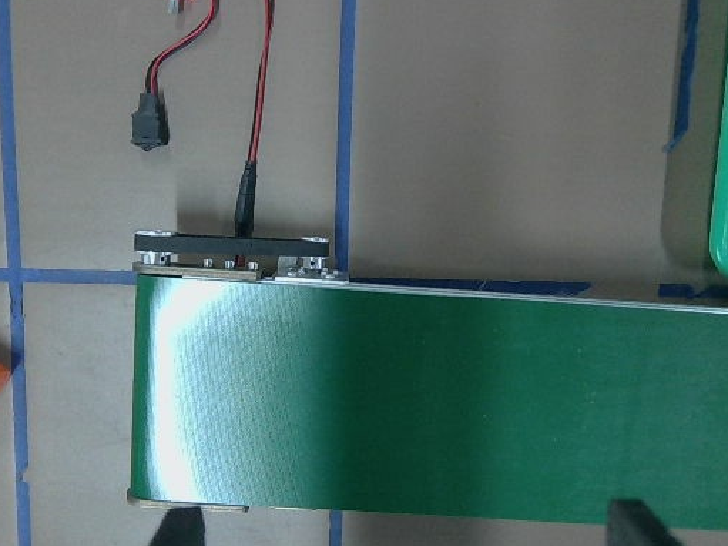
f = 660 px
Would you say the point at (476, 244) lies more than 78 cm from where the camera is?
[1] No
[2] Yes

1

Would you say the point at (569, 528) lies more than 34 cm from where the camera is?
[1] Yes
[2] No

1

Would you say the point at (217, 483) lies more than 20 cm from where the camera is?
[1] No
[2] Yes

2

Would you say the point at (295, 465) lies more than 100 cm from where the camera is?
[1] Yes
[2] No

2

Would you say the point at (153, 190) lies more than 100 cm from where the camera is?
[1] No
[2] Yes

1

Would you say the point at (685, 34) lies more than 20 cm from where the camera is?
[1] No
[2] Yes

2

